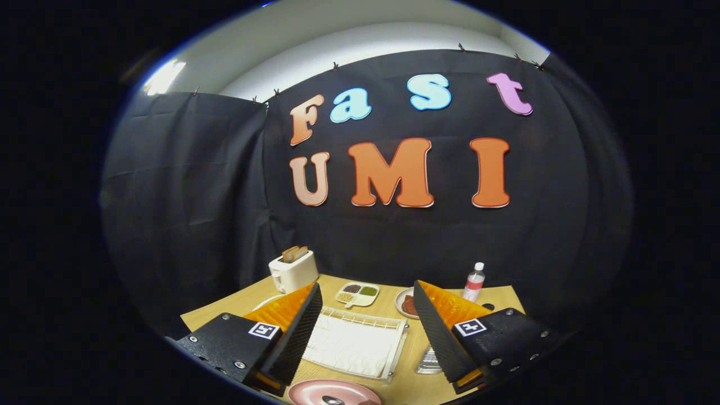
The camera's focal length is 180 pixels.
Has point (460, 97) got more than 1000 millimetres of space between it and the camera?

No.

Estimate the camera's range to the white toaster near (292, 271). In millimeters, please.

608

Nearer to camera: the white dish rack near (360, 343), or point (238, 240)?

white dish rack near (360, 343)

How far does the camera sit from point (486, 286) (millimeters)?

591

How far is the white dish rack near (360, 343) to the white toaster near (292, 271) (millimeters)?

380

